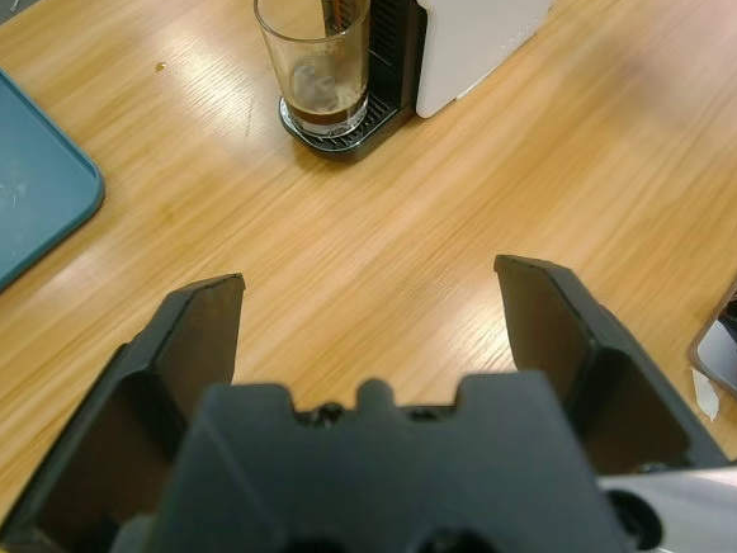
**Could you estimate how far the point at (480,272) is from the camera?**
Approximately 11.4 inches.

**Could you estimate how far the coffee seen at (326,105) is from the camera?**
Approximately 10.8 inches.

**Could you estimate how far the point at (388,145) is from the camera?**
Approximately 13.2 inches.

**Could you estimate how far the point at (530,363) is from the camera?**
Approximately 4.0 inches.

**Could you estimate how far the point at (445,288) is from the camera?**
Approximately 11.2 inches.

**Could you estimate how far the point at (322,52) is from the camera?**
Approximately 9.3 inches.

